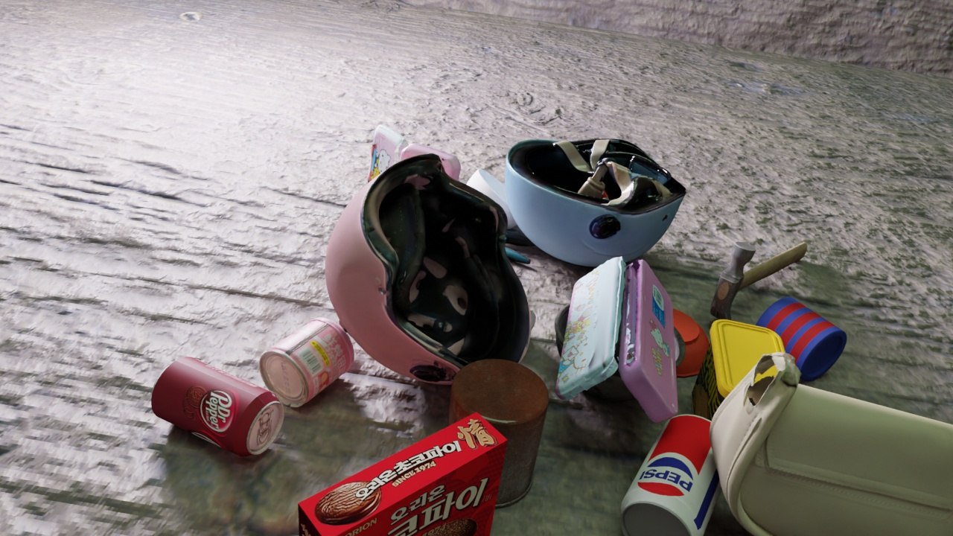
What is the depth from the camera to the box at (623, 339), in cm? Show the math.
Opposite edges: (647, 264), (647, 416)
Real span parallel to the image plane ≈ 15.9 cm
Apparent span = 416 − 264 = 152 px
Focal length ≈ 680 px
Depth = focal length × real span / apparent span = 680 × 15.9 / 152 = 71.1 cm
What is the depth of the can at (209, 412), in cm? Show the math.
Opposite edges: (156, 380), (278, 433)
Real span parallel to the image plane ≈ 12.5 cm
Apparent span = √((278 − 156)² + (433 − 380)²) = 133 px
Depth = focal length × real span / apparent span = 680 × 12.5 / 133 = 63.9 cm
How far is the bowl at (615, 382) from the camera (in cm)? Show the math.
Opposite edges: (554, 330), (683, 358)
Real span parallel to the image plane ≈ 15.0 cm
Apparent span = √((683 − 554)² + (358 − 330)²) = 132 px
Depth = focal length × real span / apparent span = 680 × 15.0 / 132 = 77.3 cm
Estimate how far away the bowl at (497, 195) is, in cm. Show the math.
Opposite edges: (470, 176), (516, 225)
Real span parallel to the image plane ≈ 10.5 cm
Apparent span = √((516 − 470)² + (225 − 176)²) = 67 px
Depth = focal length × real span / apparent span = 680 × 10.5 / 67 = 106.6 cm
